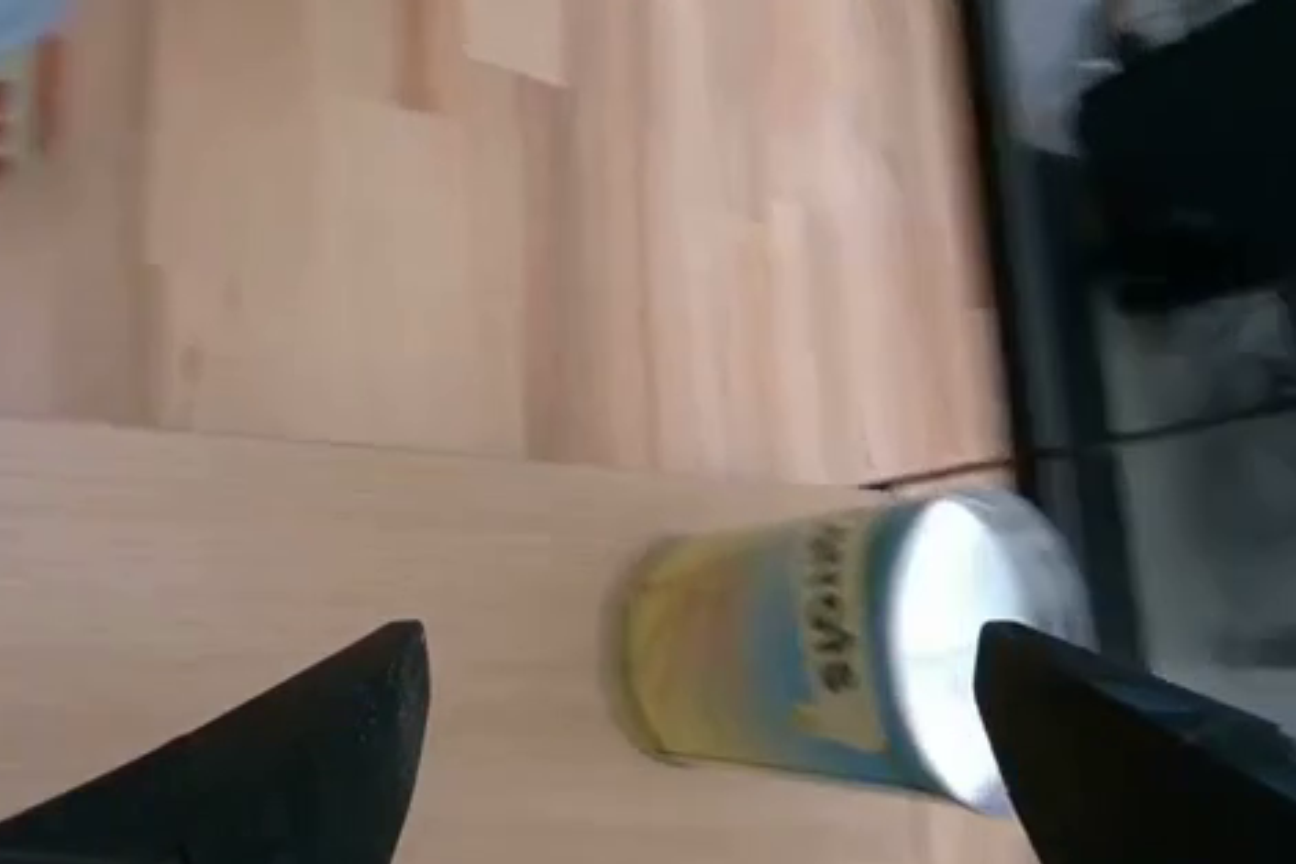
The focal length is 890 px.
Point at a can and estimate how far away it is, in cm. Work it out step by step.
Pixel: (799, 623)
Edge pixels: (831, 777), (877, 506)
Span in the image = √((877 - 831)² + (777 - 506)²) = 275 px
Physical span ≈ 5.9 cm
Depth = focal length · physical span / span in the image = 890 · 5.9 / 275 = 19.1 cm
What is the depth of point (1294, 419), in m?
2.736
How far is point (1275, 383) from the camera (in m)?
2.482
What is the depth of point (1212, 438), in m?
2.531
